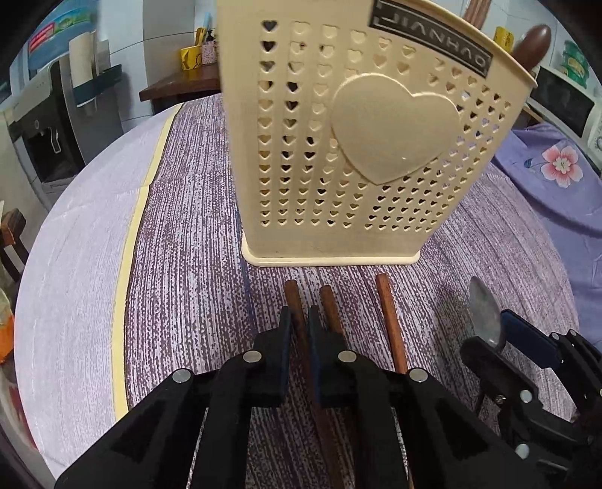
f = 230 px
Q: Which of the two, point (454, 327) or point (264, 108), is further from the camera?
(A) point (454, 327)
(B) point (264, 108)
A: (A)
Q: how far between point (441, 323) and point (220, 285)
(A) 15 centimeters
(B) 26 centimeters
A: (A)
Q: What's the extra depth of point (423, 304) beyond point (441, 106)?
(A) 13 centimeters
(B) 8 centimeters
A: (B)
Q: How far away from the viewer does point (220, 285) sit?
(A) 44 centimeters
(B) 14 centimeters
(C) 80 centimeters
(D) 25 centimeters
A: (B)
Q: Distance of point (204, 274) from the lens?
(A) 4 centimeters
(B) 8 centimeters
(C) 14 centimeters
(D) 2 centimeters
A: (C)
